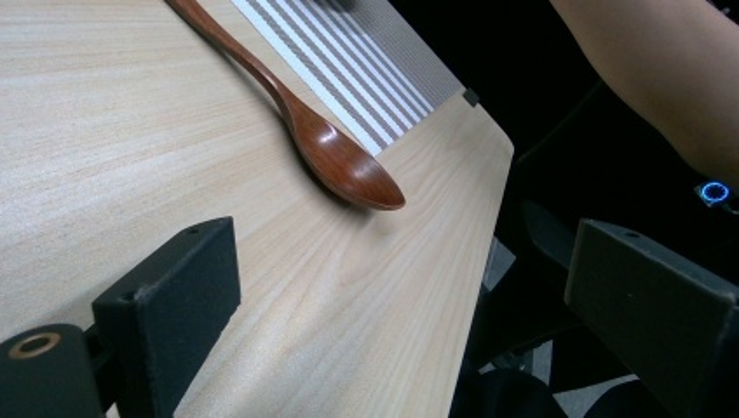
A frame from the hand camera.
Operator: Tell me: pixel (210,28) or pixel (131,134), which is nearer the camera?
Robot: pixel (131,134)
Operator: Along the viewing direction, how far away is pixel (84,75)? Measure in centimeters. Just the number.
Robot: 12.9
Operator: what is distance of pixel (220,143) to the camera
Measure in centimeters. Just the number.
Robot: 15.3
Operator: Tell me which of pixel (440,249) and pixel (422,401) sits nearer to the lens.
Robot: pixel (422,401)
